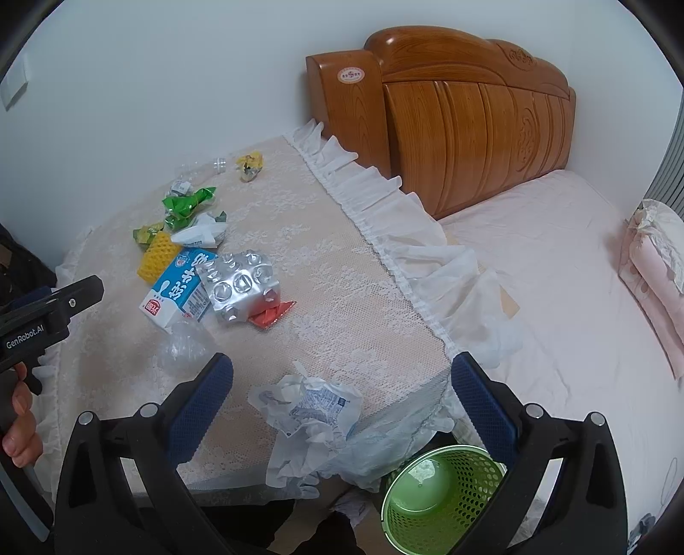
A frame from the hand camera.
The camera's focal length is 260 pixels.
Is it more than 7 inches from the camera to pixel (x=145, y=152)?
[a] No
[b] Yes
[b]
Taking the crumpled paper wrapper near (x=306, y=410) as the closer one, how much farther is pixel (x=448, y=146)?
[a] 27 inches
[b] 15 inches
[c] 9 inches
[b]
Would you say pixel (x=320, y=456) lies more than 10 inches from where the camera is?
[a] Yes
[b] No
[b]
How far off is pixel (x=367, y=171) from whoever took this picture?
[a] 8 inches
[b] 5 inches
[c] 16 inches
[d] 11 inches
[c]
From the crumpled paper wrapper near (x=306, y=410), how far is pixel (x=145, y=152)?
[a] 23 inches
[b] 6 inches
[c] 12 inches
[a]
If you measured from the camera, how much farther would pixel (x=370, y=335) be than pixel (x=467, y=376)?
[a] 6 inches
[b] 13 inches
[a]
please estimate depth for pixel (x=181, y=354)
[a] 8 inches
[b] 14 inches
[a]
